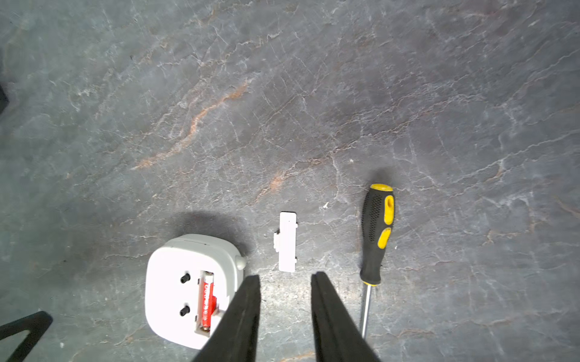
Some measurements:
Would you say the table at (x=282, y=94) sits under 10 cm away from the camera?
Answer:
no
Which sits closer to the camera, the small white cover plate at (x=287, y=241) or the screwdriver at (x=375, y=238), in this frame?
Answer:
The screwdriver, I think.
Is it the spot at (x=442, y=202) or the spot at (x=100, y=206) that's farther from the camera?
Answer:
Looks like the spot at (x=100, y=206).
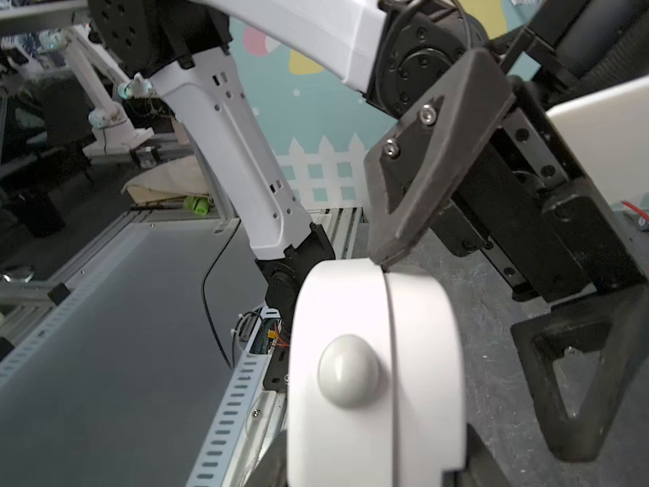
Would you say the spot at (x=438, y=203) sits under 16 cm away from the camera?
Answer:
yes
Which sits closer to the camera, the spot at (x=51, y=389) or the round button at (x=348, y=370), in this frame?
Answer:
The round button at (x=348, y=370), I think.
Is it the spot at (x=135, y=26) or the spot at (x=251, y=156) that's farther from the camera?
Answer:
Looks like the spot at (x=251, y=156).
